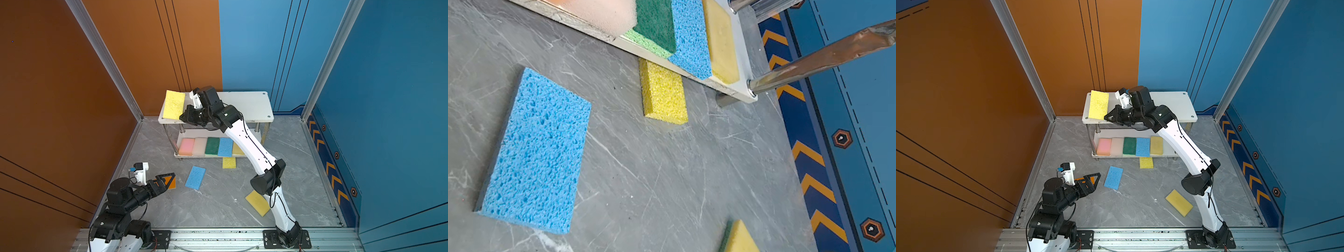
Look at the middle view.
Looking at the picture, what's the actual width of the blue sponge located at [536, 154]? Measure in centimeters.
My estimate is 7.3 centimeters.
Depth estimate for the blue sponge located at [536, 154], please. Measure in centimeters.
27.6 centimeters or so.
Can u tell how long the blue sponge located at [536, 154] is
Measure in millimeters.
It measures roughly 120 millimeters.
